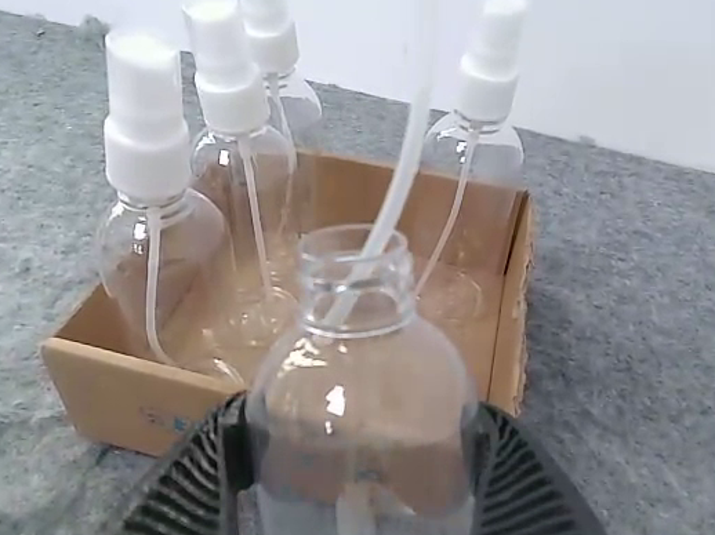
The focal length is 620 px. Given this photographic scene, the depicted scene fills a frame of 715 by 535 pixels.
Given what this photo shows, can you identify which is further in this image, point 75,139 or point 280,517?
point 75,139

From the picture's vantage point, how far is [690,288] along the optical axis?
36.9 centimetres

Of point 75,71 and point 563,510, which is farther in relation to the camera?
point 75,71

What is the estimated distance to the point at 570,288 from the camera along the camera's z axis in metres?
0.364

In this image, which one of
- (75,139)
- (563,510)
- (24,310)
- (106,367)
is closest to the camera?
(563,510)

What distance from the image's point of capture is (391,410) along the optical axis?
113mm

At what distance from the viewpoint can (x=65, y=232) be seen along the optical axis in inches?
16.02

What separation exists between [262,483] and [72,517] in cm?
17.0

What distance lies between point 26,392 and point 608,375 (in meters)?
0.287

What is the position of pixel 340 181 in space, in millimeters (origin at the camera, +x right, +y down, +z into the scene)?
(-10, -52, 379)

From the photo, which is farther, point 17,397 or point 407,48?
point 407,48

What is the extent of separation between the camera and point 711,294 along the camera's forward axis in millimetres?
365

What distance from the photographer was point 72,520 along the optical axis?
250 millimetres

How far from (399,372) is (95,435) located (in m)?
0.209

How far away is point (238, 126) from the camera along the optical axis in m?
0.271

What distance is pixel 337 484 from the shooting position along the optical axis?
11.6cm

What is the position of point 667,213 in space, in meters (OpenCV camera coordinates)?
(0.217, -0.038, 0.428)

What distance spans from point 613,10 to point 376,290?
1.346 ft

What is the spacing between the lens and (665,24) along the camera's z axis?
42.4 cm

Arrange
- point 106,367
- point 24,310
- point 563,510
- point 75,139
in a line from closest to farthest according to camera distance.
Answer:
point 563,510
point 106,367
point 24,310
point 75,139

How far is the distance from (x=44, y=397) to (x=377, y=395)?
24.2 cm

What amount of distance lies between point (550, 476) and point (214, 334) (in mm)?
232

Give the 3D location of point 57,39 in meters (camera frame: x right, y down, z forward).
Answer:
(-0.273, -0.208, 0.593)
